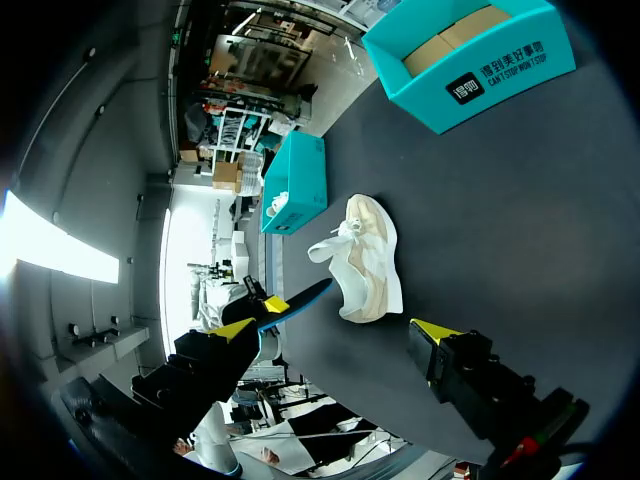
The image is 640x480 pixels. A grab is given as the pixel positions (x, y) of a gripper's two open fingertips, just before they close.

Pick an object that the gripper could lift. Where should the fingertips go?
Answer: [[329, 259], [330, 231]]

